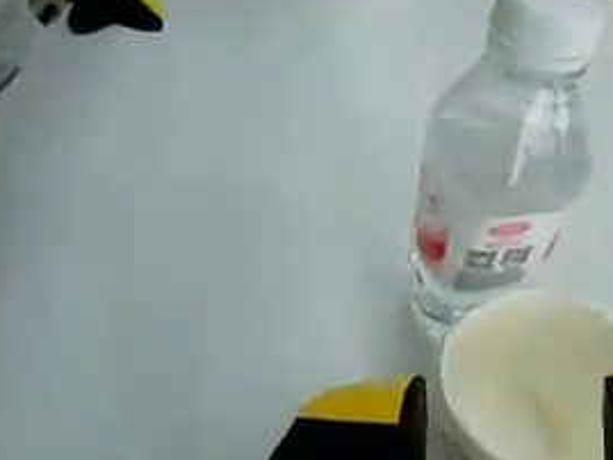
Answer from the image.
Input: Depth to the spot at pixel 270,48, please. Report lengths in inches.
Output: The camera is 17.3 in from the spot at pixel 270,48.
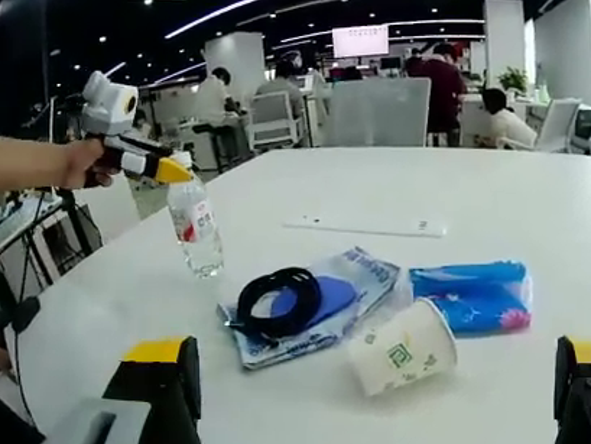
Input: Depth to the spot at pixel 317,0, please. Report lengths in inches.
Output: The camera is 179.0 in from the spot at pixel 317,0.
